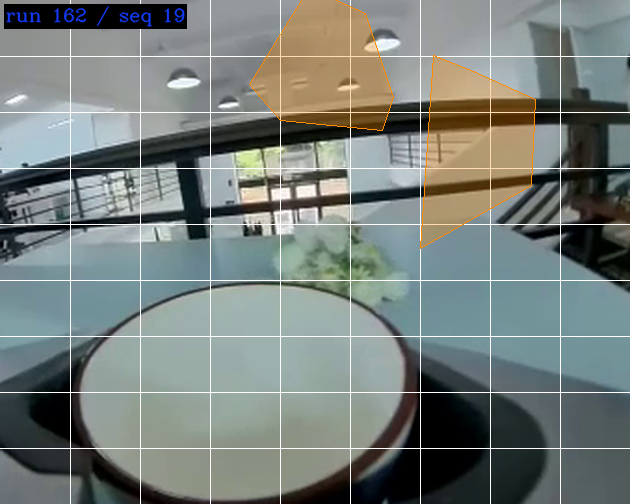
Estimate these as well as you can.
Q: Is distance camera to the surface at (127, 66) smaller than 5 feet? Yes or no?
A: no
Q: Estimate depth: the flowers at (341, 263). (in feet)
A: 1.1
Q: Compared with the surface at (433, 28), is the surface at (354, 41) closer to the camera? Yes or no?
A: no
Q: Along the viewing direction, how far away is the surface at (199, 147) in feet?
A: 2.1
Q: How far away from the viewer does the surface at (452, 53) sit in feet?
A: 12.2
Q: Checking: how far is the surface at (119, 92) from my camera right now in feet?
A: 12.9
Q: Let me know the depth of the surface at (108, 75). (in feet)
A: 11.4
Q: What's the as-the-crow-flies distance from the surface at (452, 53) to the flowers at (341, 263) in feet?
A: 16.7
